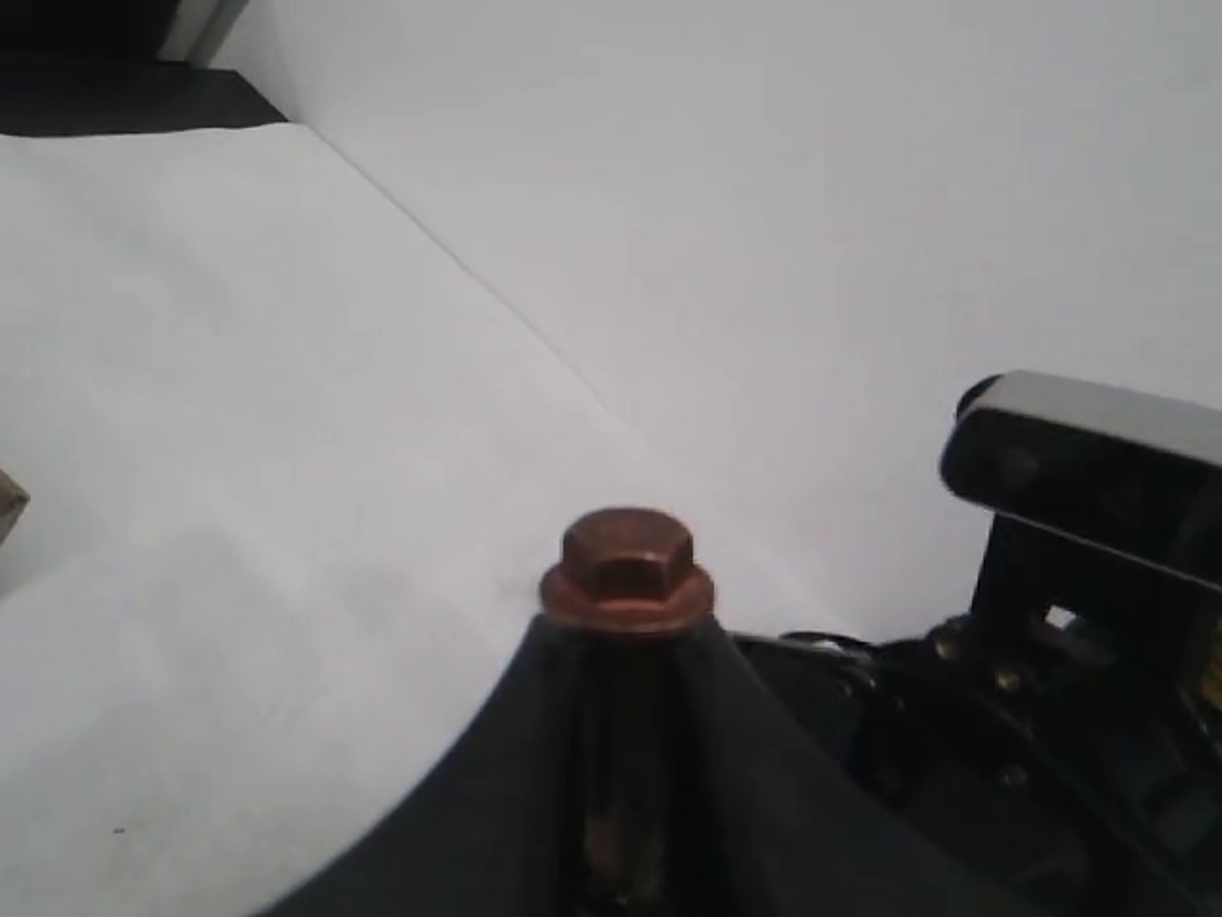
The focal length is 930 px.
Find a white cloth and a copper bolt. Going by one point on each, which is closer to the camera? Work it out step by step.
White cloth: pixel (308, 463), depth: about 46.1 cm
Copper bolt: pixel (625, 577), depth: about 10.7 cm
Depths: 10.7 < 46.1
Closer: copper bolt
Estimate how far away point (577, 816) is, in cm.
9.8
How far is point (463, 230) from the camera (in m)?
0.670
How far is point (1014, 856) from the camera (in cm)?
16.9
